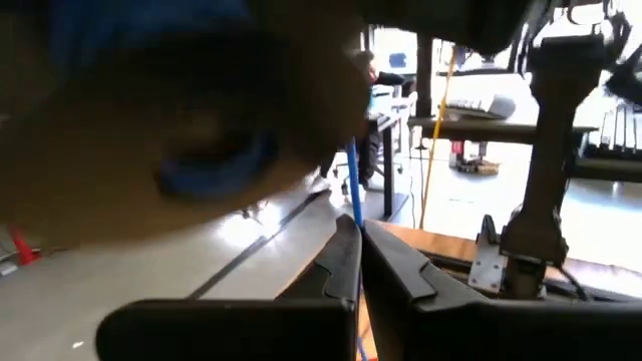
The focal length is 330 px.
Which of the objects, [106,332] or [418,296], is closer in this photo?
[106,332]

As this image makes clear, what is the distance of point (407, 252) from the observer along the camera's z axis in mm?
79

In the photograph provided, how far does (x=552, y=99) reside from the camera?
0.412 metres

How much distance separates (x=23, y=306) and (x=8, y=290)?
260mm

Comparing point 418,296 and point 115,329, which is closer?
point 115,329

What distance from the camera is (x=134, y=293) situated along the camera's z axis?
1.792 metres

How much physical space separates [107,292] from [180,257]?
415mm

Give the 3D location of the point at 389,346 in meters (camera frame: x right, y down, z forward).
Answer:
(0.015, 0.036, 0.072)

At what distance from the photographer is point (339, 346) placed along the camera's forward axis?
0.118 ft

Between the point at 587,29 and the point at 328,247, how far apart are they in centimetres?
45.6

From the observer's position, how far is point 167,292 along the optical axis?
176.7 centimetres

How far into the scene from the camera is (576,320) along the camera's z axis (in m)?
0.033

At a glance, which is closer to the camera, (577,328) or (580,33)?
(577,328)

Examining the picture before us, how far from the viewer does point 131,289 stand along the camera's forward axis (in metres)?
1.829

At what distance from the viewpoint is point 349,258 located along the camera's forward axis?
7.5cm

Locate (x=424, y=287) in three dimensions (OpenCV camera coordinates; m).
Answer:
(0.019, 0.020, 0.062)

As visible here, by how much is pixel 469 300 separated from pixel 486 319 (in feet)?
0.081

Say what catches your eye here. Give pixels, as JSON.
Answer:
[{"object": "blue cord", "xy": [352, 181]}]
